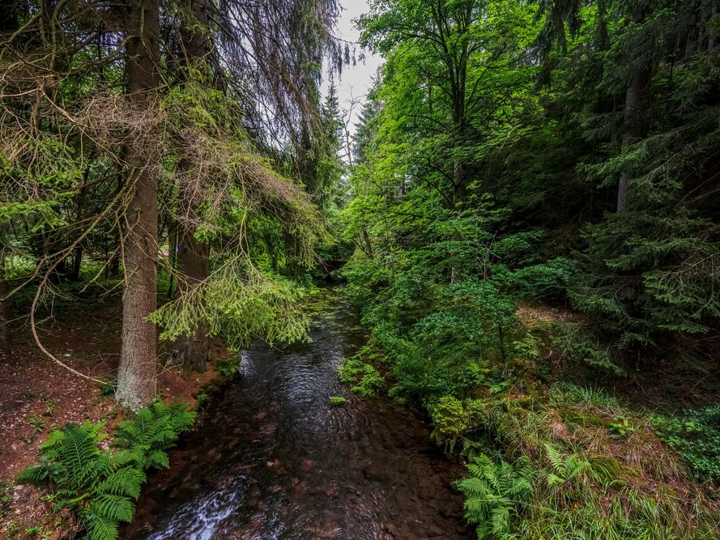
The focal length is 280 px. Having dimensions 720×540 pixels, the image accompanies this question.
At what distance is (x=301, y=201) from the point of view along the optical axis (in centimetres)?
478

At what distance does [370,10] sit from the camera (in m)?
8.65

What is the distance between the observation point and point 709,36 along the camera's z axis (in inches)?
156

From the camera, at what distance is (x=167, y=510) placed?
3.96 m

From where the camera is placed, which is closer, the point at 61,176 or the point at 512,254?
the point at 61,176

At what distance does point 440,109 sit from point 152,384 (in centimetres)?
1082

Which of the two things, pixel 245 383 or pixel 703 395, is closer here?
pixel 703 395

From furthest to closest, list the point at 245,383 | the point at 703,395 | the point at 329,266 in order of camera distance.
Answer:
the point at 329,266 > the point at 245,383 > the point at 703,395

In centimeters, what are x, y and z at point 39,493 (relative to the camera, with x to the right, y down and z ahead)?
(-381, 266, 346)

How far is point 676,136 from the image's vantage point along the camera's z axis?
388 cm

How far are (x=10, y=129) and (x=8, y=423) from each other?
12.7 ft

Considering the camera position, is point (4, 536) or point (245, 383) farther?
point (245, 383)

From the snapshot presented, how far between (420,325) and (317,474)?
3.33 metres

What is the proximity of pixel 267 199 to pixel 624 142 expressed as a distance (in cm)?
628

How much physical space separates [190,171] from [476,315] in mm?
5270

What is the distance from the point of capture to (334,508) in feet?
13.4

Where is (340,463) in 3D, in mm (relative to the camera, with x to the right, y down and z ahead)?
(-330, 3309, 4853)

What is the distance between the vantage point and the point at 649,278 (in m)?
3.65

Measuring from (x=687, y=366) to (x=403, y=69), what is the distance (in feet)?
31.2

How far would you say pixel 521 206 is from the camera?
8.07 m

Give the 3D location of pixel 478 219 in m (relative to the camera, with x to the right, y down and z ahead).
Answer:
(2.41, -1.02, 5.71)

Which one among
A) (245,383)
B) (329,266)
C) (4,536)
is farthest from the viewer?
(329,266)

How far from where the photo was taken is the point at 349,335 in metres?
10.6
